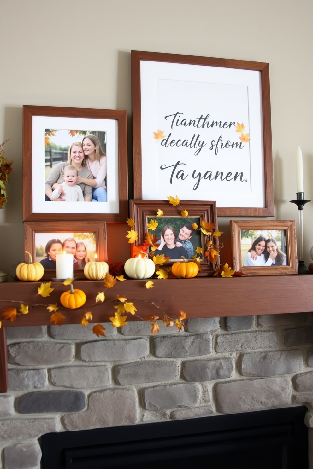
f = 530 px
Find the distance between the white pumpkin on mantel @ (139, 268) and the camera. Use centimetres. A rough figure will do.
About 169cm

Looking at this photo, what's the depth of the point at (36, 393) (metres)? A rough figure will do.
About 1.79m

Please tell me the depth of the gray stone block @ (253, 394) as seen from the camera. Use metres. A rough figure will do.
About 1.94m

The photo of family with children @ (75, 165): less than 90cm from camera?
No

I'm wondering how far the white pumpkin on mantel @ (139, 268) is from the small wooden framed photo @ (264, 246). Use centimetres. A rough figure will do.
About 48cm

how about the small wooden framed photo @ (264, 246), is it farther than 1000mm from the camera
Yes

